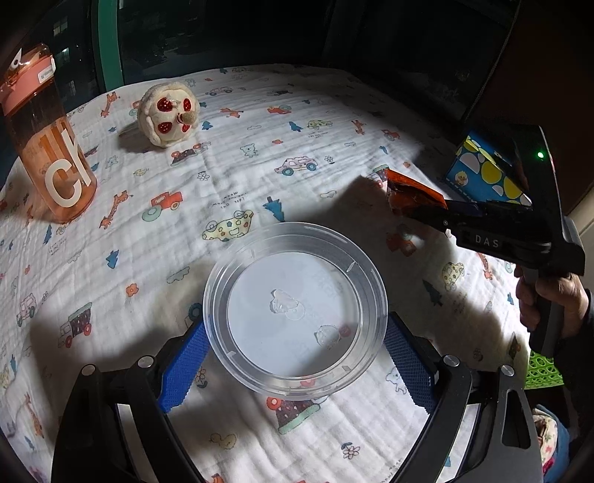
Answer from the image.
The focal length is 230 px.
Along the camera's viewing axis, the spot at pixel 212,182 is 221 millimetres out.
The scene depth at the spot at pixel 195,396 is 123 millimetres.
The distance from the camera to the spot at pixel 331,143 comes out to 292 millimetres.
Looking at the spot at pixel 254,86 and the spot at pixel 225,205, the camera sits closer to the spot at pixel 225,205.
